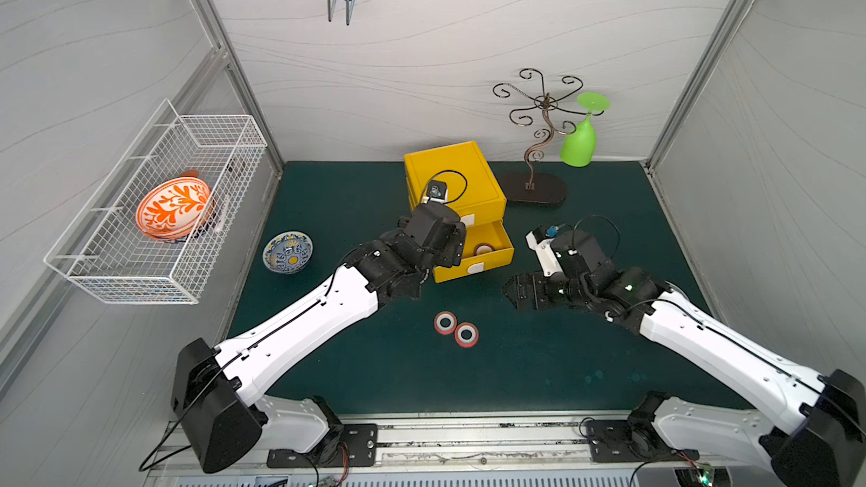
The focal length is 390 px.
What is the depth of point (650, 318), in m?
0.518
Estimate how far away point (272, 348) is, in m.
0.436
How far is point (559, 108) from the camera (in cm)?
92.1
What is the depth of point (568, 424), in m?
0.793
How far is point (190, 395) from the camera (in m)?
0.416
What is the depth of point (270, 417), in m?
0.492
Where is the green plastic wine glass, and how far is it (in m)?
(577, 147), 0.975 m
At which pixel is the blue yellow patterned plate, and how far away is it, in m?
(287, 253), 1.016 m
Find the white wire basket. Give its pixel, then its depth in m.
(159, 224), 0.658 m
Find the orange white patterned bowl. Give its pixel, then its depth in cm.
(173, 209), 68.3 cm
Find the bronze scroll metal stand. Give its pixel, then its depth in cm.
(528, 186), 115.4 cm
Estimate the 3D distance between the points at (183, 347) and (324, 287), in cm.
15.4
